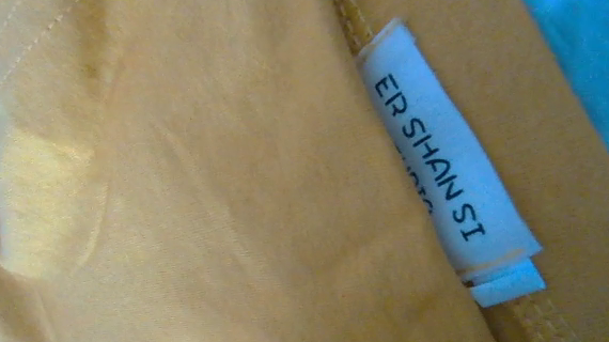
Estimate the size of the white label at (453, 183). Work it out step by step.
Actual size ≈ 4.7 cm
Edges: (371, 43), (507, 274)
Size in the image = √((507 - 371)² + (274 - 43)²) = 268 px
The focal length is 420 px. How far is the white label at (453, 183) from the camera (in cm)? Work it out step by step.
Distance from the camera = focal length · actual size / size in the image = 420 · 4.7 / 268 = 7.4 cm
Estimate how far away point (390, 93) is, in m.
0.074
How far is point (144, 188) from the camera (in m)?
0.109
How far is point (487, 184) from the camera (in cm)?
6.9
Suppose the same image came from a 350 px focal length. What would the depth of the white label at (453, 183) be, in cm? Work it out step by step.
Distance from the camera = focal length · actual size / size in the image = 350 · 4.7 / 268 = 6.1 cm
